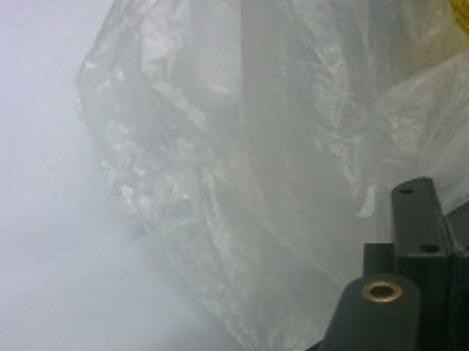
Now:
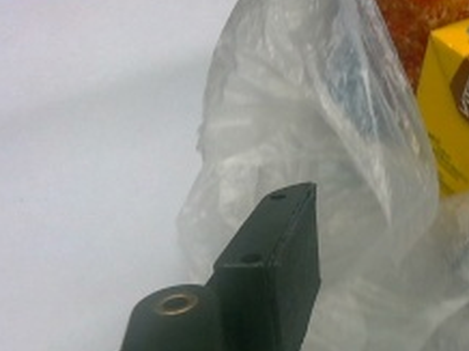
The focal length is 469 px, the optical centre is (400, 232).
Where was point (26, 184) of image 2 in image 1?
out of view
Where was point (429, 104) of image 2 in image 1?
out of view
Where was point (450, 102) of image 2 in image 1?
out of view
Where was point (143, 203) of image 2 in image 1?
[33, 58]
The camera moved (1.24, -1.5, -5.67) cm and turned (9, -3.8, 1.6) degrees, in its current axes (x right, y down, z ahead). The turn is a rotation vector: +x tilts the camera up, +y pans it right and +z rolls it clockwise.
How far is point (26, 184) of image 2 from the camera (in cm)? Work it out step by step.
Match in image 1: out of view, so can't triangulate
Estimated depth ≈ 22.1 cm
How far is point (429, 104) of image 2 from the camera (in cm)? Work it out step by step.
Match in image 1: out of view, so can't triangulate
Estimated depth ≈ 16.9 cm
